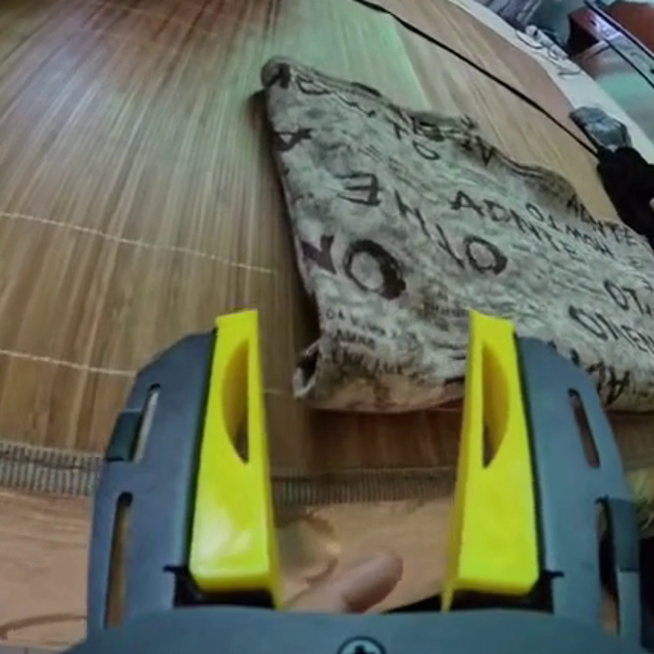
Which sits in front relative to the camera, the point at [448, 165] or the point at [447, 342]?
Between the point at [447, 342] and the point at [448, 165], the nearer to the camera turns out to be the point at [447, 342].
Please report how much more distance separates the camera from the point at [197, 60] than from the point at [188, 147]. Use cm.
With the point at [188, 147] set to zero depth, the point at [197, 60] sits at 6.0cm.
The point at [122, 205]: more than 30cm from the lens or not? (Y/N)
N
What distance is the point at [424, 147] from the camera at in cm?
In this image, the depth of the point at [424, 147] is roughly 36.3cm.
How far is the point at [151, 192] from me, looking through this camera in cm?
By my estimate, the point at [151, 192] is 22.8cm from the camera.
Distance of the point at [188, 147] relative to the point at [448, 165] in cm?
Straight-line distance, the point at [448, 165] to the point at [188, 147]: 23.0cm.
